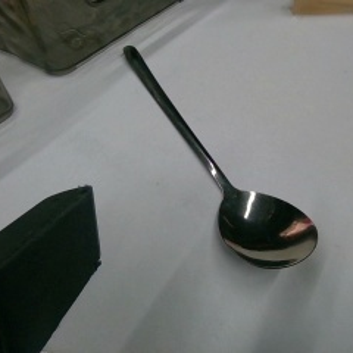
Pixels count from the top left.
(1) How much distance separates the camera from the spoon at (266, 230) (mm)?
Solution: Estimated at 128 mm.
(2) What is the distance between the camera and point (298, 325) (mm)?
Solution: Around 119 mm.
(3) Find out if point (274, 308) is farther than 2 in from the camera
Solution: Yes.
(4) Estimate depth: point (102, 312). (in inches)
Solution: Roughly 5.0 in from the viewpoint.
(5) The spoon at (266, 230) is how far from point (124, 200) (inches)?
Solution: Around 2.7 in.
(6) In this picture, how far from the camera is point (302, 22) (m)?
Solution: I'd say 0.264 m.
